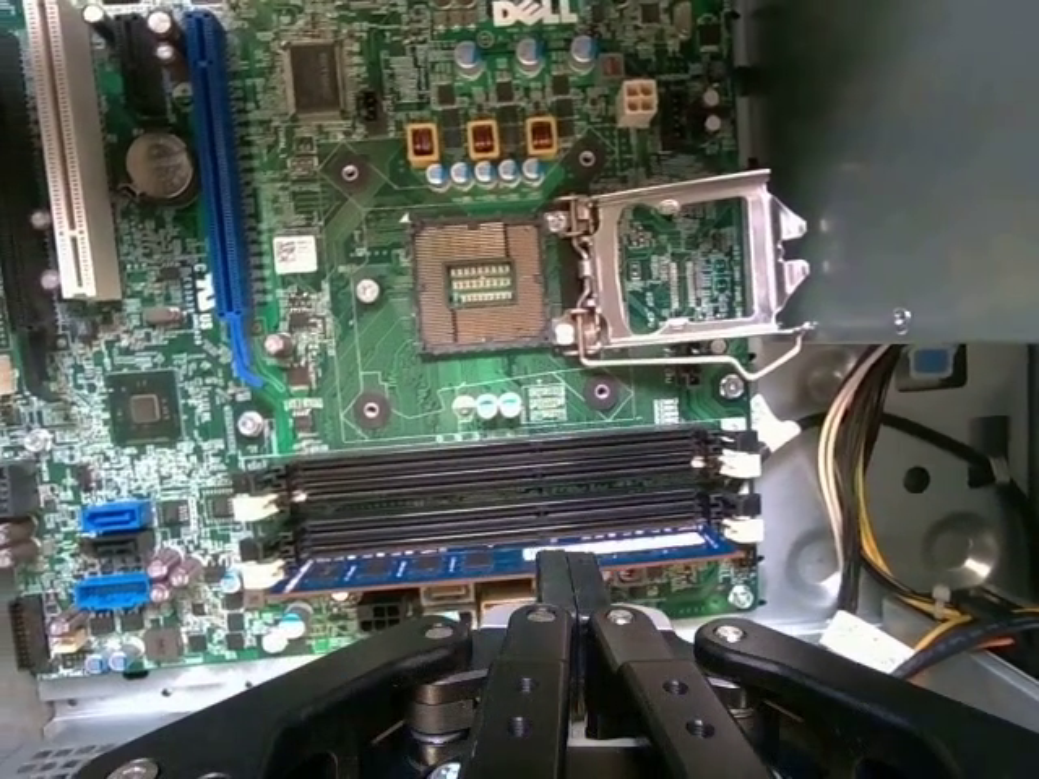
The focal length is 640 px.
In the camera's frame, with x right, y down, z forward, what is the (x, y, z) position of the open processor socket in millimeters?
(-14, -36, 205)
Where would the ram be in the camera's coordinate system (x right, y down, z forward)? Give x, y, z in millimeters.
(-15, 51, 192)
